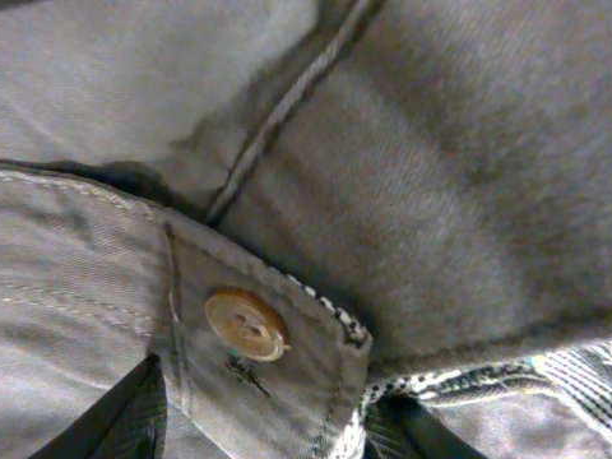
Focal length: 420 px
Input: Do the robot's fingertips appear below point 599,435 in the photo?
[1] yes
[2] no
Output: 2
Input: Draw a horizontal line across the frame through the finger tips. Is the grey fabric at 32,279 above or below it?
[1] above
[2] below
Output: 1
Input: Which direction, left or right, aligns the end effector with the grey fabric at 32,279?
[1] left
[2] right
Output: 1
